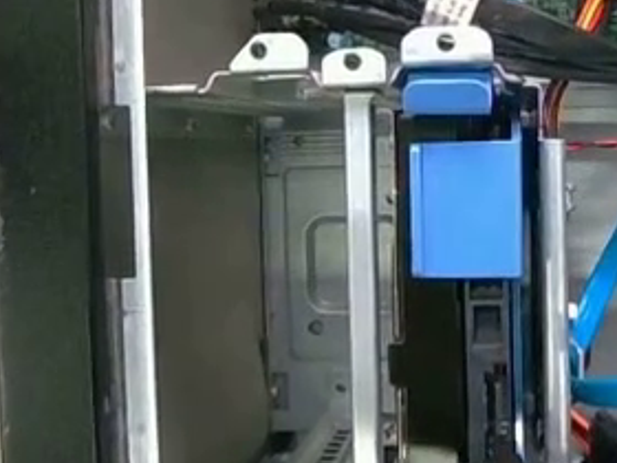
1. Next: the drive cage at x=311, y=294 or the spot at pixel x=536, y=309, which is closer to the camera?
the spot at pixel x=536, y=309
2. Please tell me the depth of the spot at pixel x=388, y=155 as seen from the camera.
17.4 cm
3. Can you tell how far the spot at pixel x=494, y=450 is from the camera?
17.1 cm
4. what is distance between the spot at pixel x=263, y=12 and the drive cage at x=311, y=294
10.5 cm
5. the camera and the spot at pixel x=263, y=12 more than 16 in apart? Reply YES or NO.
NO
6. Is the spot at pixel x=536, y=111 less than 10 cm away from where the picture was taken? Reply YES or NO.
NO
